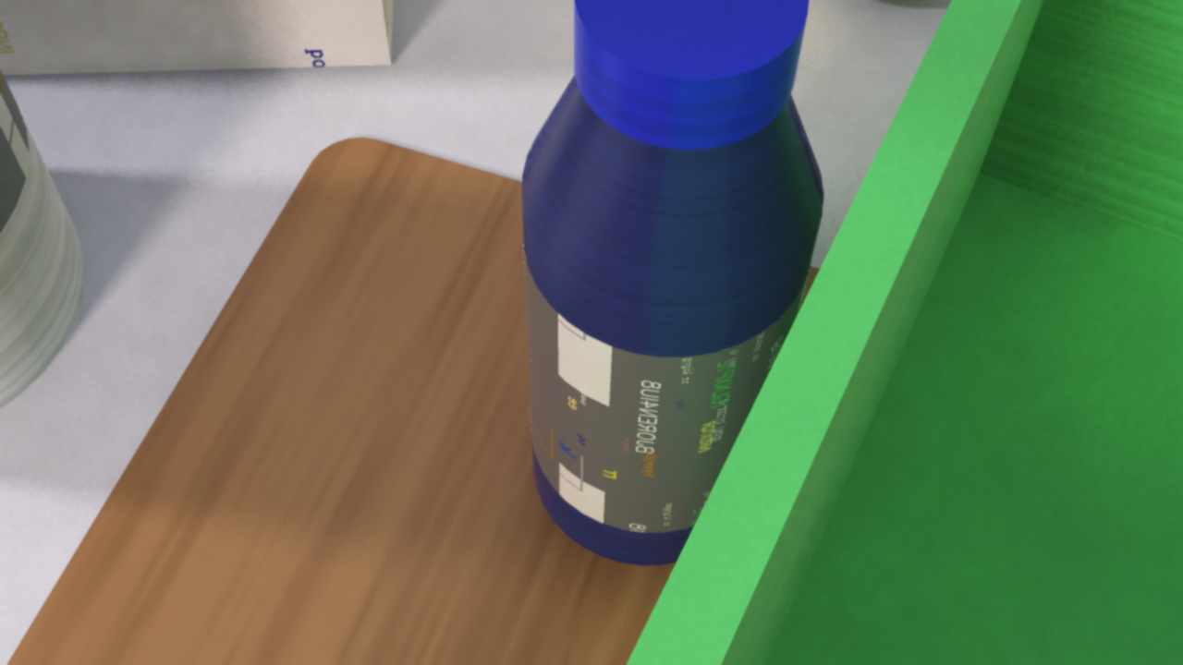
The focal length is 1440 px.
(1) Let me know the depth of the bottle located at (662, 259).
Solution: 19.9 cm
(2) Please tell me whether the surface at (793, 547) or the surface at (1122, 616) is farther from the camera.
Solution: the surface at (1122, 616)
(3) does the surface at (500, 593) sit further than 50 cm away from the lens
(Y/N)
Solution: N
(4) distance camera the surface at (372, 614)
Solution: 27.2 cm
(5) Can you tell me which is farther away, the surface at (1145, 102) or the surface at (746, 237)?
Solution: the surface at (1145, 102)
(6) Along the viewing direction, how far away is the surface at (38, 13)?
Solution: 32.9 cm
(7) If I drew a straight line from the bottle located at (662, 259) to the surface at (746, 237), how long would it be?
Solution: 1.2 cm
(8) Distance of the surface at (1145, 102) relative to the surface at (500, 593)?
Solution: 16.3 cm
